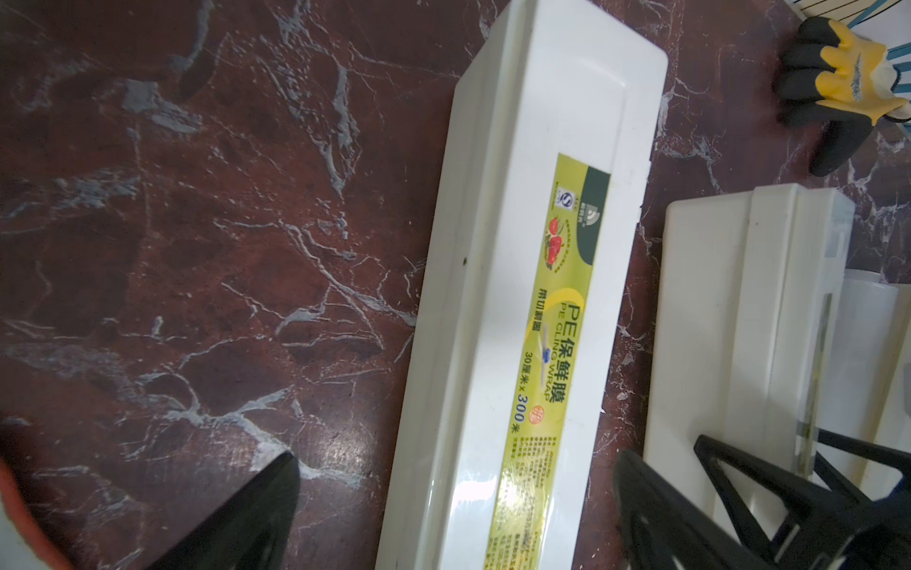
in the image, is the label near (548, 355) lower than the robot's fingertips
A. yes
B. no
B. no
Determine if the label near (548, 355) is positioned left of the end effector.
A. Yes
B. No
B. No
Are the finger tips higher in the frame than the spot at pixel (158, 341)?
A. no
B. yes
A. no
